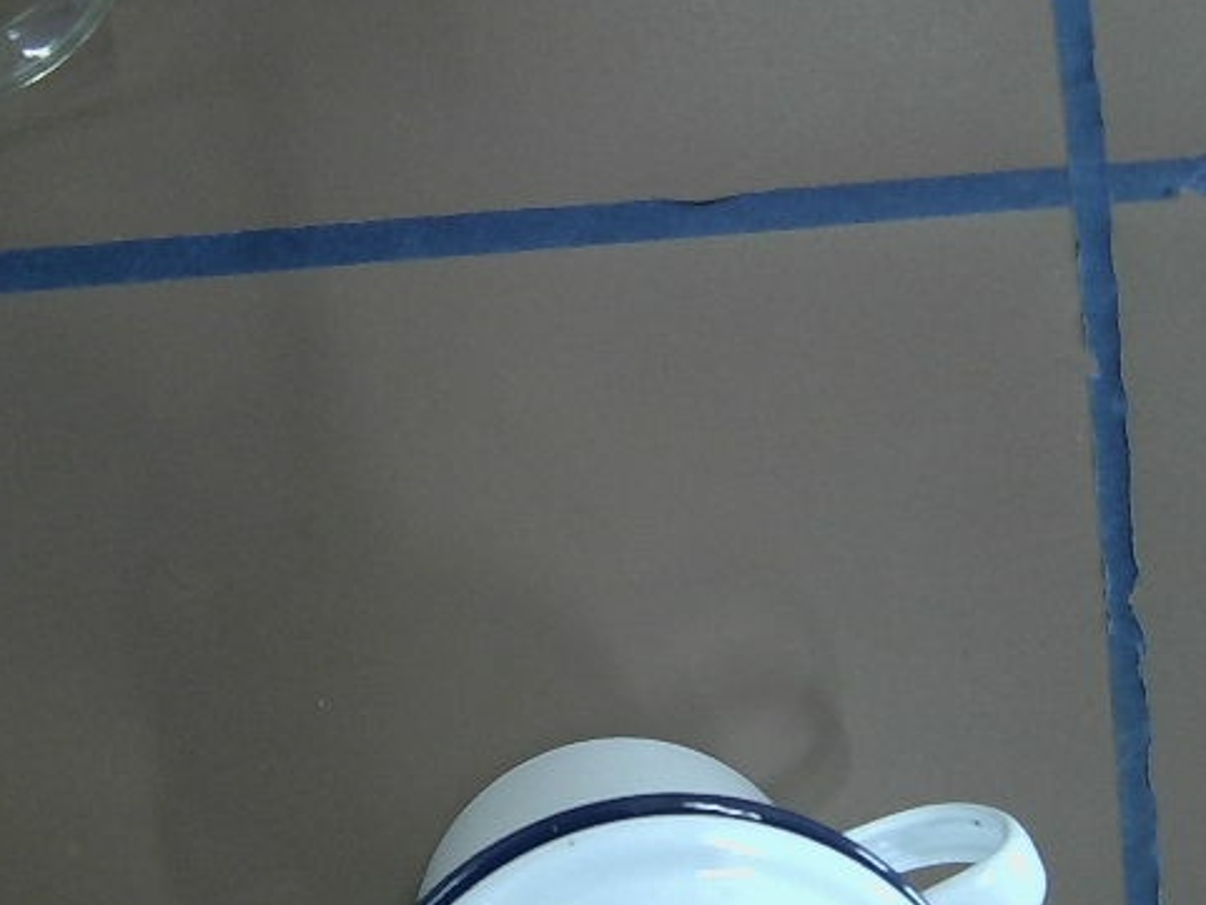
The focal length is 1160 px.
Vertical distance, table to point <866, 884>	114 mm
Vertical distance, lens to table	278 mm
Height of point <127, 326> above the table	0 mm
